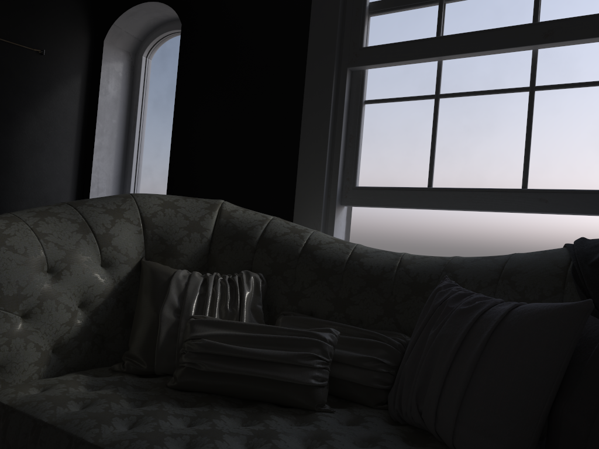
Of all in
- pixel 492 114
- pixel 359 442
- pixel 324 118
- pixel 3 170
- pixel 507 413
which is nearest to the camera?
pixel 507 413

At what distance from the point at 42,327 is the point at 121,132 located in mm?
2704

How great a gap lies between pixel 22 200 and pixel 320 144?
2244 millimetres

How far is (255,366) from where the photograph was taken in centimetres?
161

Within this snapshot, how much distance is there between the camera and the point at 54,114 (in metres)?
3.78

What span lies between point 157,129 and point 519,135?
2.79m

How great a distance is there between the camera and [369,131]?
8.91 ft

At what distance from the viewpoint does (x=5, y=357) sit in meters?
1.69

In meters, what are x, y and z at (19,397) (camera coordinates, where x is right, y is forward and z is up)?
(-0.84, 1.56, -0.49)

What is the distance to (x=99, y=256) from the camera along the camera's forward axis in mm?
2018

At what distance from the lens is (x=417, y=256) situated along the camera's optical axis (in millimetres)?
2027

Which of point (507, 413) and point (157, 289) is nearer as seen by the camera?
point (507, 413)

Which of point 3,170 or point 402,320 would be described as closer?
point 402,320

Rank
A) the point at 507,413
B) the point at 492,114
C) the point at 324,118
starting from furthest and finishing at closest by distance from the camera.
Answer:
1. the point at 324,118
2. the point at 492,114
3. the point at 507,413

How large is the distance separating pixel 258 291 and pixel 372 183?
0.97 meters

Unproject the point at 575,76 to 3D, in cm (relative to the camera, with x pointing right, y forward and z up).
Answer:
(118, 222, 68)

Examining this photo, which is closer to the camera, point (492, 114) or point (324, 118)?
point (492, 114)

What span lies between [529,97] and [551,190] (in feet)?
1.41

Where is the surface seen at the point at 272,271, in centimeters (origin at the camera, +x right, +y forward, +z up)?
(-11, 215, -15)

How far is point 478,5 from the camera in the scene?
7.87 feet

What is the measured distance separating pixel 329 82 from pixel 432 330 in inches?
64.4

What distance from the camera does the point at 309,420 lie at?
1525 millimetres

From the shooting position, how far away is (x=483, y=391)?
4.29ft
